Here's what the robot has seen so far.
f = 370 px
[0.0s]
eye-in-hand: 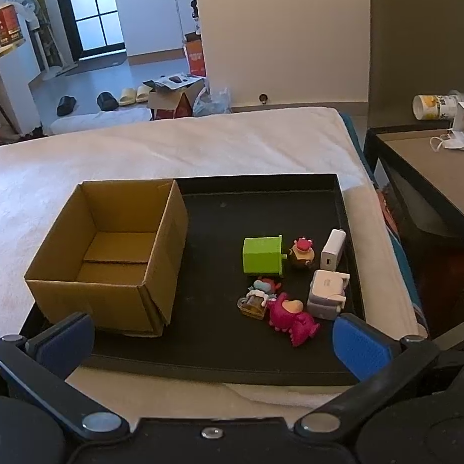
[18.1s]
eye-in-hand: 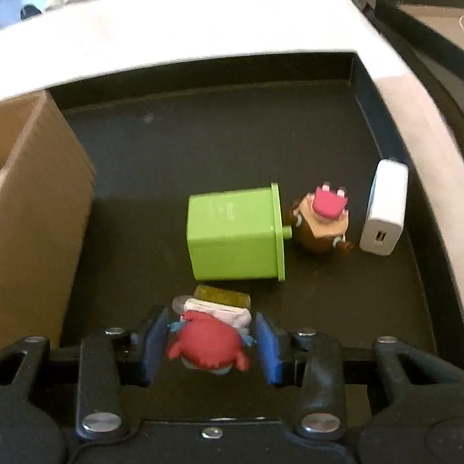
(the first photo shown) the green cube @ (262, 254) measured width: 0.052 meters
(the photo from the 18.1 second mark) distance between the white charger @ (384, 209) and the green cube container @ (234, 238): 0.086 meters
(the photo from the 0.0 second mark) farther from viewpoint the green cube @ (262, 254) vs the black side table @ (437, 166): the black side table
